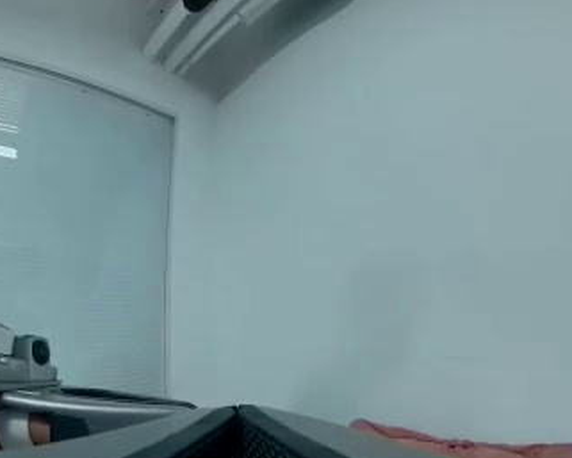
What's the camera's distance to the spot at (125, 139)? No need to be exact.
1206 mm

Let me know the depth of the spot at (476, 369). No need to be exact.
630 mm

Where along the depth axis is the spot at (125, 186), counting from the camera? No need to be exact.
1157 mm

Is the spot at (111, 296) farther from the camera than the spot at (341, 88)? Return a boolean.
False

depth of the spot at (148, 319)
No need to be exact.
1089 mm

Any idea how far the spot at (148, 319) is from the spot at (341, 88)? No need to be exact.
1349 mm

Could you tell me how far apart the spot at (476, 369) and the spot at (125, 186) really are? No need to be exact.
1527 mm

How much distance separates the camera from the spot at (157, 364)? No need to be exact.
1061 mm

